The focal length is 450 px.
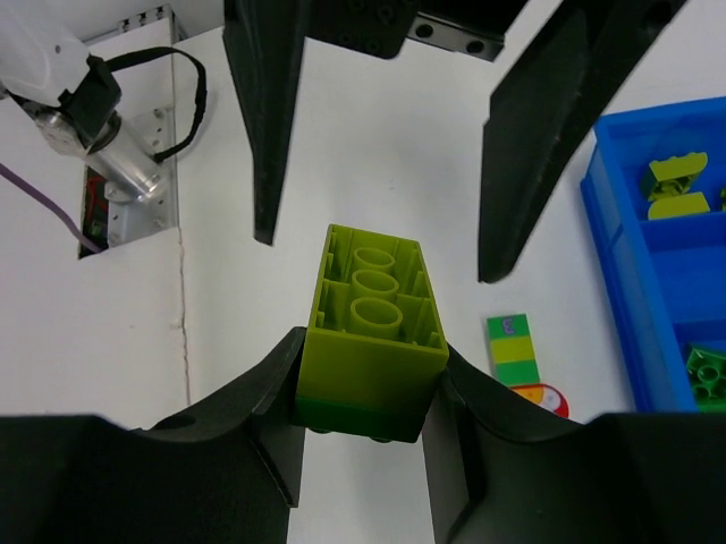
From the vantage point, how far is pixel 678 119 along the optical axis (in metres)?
0.353

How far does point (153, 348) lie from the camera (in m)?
0.451

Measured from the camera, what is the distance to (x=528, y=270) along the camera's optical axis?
0.408 metres

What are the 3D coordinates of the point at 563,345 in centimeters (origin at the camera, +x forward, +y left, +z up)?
(37.5, -16.2, -5.7)

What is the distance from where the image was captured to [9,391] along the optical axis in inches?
18.28

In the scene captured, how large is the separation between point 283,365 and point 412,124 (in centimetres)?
44.7

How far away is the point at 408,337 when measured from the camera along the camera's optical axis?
0.111 m

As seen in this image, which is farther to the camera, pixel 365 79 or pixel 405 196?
pixel 365 79

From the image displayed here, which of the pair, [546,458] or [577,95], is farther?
[577,95]

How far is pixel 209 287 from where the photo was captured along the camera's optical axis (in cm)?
47.2

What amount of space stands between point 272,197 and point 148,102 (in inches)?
23.87

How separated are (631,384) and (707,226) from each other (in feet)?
0.456

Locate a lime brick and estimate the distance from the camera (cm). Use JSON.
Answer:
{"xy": [371, 306], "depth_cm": 11.1}

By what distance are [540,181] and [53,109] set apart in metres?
0.471

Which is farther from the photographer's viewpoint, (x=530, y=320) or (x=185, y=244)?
(x=185, y=244)

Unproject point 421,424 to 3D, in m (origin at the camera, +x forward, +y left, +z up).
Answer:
(0.108, -0.012, -0.036)

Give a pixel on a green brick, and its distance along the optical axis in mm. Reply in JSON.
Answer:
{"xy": [352, 415], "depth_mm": 106}

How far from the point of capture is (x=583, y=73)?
11.4 centimetres

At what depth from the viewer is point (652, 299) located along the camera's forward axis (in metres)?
0.294
